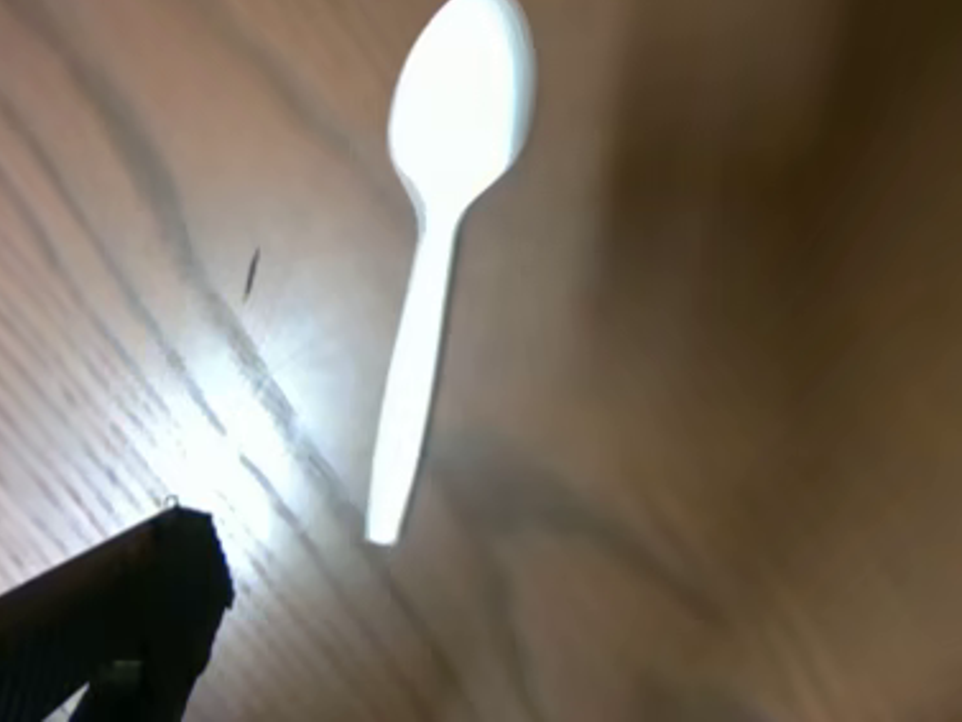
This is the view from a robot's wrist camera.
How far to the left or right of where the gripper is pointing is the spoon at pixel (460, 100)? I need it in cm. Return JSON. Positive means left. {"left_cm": 4.1}
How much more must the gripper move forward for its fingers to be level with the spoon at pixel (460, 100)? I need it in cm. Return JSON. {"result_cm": 16.8}
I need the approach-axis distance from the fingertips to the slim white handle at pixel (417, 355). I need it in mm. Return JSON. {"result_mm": 140}
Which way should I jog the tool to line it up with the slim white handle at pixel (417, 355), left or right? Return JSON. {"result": "left"}
